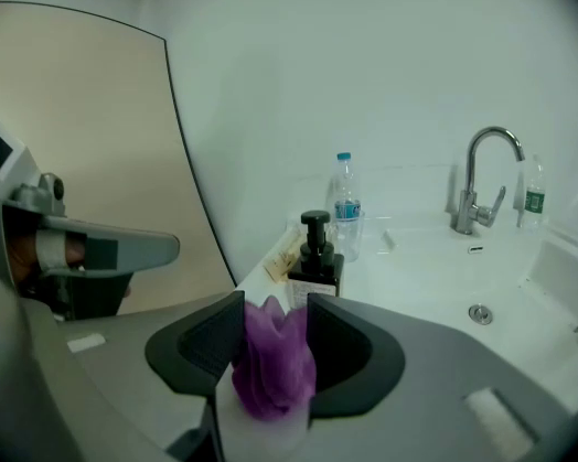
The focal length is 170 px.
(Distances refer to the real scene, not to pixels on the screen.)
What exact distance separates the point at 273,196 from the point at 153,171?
0.42m

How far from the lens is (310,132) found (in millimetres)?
421

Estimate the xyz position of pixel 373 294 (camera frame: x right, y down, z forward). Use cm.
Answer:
(14.6, 11.2, 26.7)

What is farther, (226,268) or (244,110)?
(226,268)

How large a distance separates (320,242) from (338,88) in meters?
0.43

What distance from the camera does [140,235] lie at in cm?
9.4

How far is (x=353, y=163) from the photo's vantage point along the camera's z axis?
0.42 m

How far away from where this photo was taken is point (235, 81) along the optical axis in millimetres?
411

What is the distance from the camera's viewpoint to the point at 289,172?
479 mm

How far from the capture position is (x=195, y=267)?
21.48 inches

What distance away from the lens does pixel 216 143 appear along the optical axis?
51.2cm

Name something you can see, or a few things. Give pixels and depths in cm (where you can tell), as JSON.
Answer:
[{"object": "soap dispenser", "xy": [314, 261], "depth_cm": 21.4}, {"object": "bunched purple cloth", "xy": [274, 361]}]

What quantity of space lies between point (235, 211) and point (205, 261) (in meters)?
0.22

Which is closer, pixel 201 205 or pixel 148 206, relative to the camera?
pixel 148 206

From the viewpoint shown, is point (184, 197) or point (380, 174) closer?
point (380, 174)

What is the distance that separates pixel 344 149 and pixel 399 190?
19.0 cm

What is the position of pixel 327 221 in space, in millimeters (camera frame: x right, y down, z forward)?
(47, -12, 201)

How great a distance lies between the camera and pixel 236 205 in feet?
1.88
